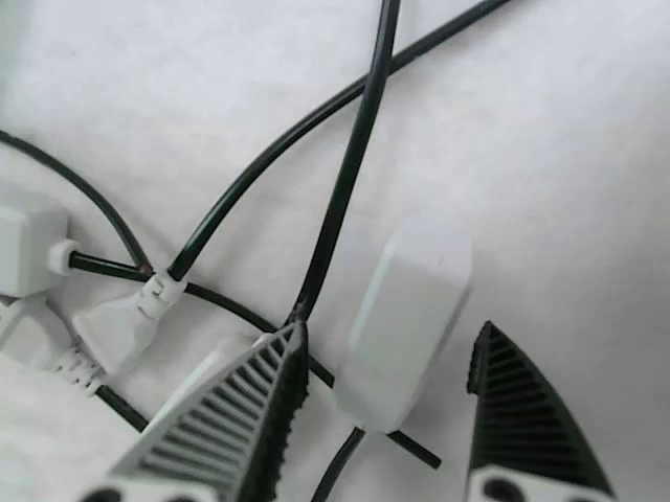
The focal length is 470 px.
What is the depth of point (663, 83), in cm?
10.4
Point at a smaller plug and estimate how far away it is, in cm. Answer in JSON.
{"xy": [117, 328], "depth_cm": 13.9}
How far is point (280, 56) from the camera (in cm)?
11.7
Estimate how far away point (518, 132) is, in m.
0.112
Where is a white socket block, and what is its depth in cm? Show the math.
Pixel: (34, 222)
Opposite edges: (38, 194), (38, 291)
Size in the image = 291 - 194 = 97 px
True size: about 2.8 cm
Distance = focal length * true size / size in the image = 470 * 2.8 / 97 = 13.6 cm
